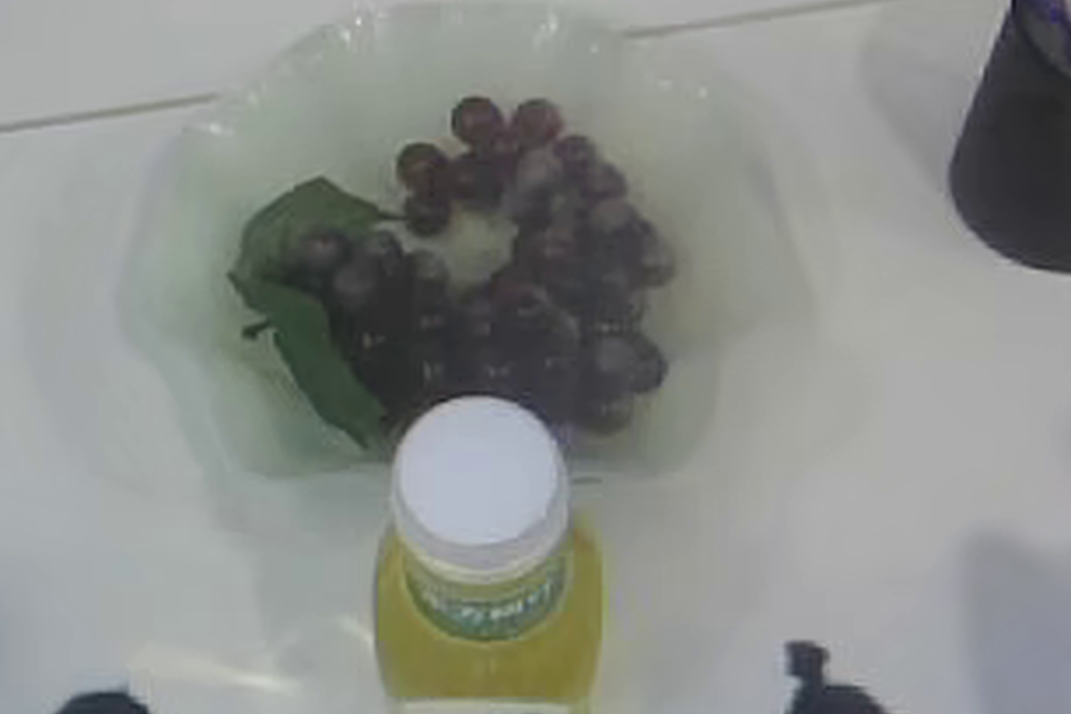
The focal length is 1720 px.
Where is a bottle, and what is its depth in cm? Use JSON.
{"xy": [491, 575], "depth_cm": 39.5}
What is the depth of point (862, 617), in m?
0.581
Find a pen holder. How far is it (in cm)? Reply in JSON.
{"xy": [1069, 173], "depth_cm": 59.4}
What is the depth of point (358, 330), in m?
0.580
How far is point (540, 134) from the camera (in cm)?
63.7
